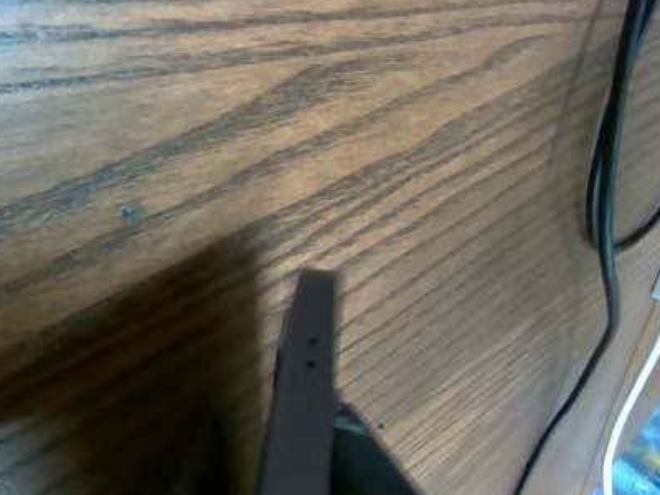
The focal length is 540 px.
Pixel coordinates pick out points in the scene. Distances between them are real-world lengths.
**Question:** distance between point (299, 248) and point (578, 7)? No need to be exact.
**Answer:** 12 centimetres

**Question:** distance between point (154, 104) and point (245, 282)? No need to be exact.
**Answer:** 4 centimetres

**Question:** distance between point (302, 238) and point (464, 410)? No need to be exact.
**Answer:** 15 centimetres

**Question:** From the camera, how far is point (245, 282)? No need to be exact.
**Answer:** 11 centimetres

**Question:** I want the one farther from the camera, point (302, 238) or point (154, 104).
**Answer:** point (302, 238)

**Question:** At what distance from the camera does point (464, 410) appear? No need to be exact.
**Answer:** 23 centimetres

